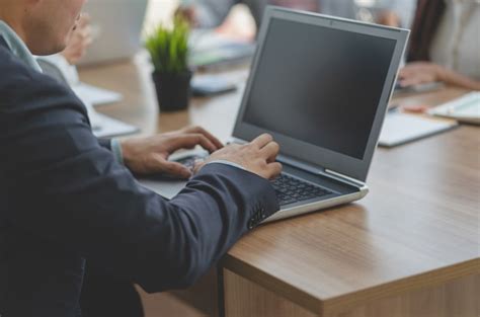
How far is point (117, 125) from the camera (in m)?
2.477
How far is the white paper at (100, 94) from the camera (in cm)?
275.4
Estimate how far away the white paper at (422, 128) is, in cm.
232.3
